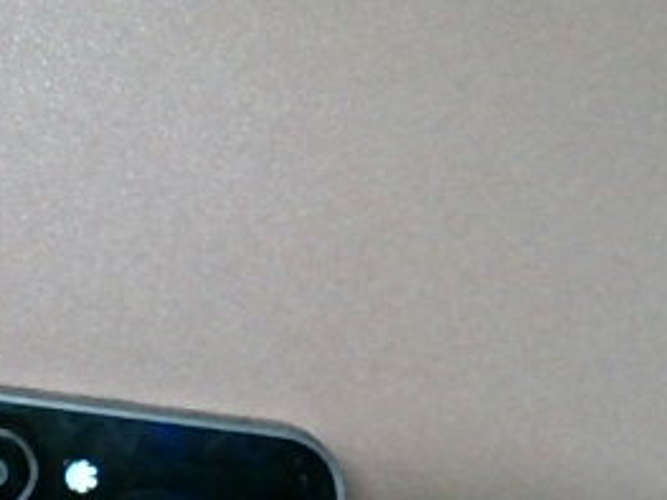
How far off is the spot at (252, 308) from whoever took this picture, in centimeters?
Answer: The camera is separated from the spot at (252, 308) by 15 centimeters.
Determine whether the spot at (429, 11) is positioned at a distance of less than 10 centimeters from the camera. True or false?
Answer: False
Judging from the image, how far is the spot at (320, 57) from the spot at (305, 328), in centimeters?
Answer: distance from the spot at (320, 57) to the spot at (305, 328) is roughly 4 centimeters
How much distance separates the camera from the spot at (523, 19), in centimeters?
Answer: The spot at (523, 19) lies at roughly 16 centimeters from the camera.
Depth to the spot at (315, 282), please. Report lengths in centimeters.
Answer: The estimated depth of the spot at (315, 282) from the camera is 15 centimeters.
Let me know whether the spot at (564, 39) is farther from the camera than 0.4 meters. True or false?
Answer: False
